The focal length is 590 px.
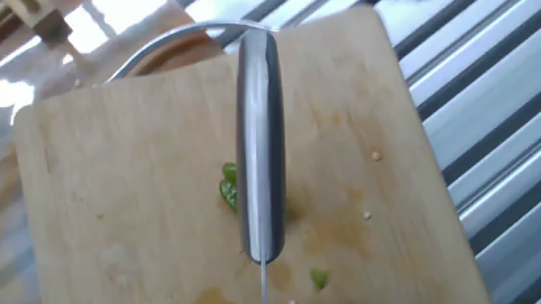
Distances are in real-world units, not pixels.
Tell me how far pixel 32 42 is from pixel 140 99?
97mm

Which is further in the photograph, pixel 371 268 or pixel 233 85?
pixel 233 85

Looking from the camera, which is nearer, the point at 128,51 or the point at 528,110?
the point at 528,110

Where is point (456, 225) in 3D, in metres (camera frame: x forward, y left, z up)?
(0.321, -0.102, -0.040)

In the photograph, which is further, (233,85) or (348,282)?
(233,85)

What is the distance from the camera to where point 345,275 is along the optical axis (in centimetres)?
31.8

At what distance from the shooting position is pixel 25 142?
359 millimetres

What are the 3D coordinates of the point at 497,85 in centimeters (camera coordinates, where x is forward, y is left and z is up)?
(36.3, -13.8, 4.1)

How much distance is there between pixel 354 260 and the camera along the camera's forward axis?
32.0 centimetres

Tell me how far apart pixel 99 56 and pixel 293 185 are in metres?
0.159

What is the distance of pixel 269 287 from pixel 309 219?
0.043 meters

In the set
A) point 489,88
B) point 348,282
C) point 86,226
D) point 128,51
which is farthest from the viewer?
point 128,51

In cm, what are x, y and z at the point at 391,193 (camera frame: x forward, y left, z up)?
(32.9, -6.8, -2.3)

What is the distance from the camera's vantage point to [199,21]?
39.3 centimetres

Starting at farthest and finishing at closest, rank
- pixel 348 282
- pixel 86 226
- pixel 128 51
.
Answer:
pixel 128 51, pixel 86 226, pixel 348 282

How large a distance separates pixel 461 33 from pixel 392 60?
5.7cm

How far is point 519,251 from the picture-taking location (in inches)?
13.07

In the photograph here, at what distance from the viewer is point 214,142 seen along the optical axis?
0.348 m

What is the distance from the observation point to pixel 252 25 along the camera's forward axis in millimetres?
382

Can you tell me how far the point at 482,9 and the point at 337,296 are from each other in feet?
0.674

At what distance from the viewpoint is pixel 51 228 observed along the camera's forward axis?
1.118 ft

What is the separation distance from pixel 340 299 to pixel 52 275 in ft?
0.531

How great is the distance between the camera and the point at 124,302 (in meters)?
0.324
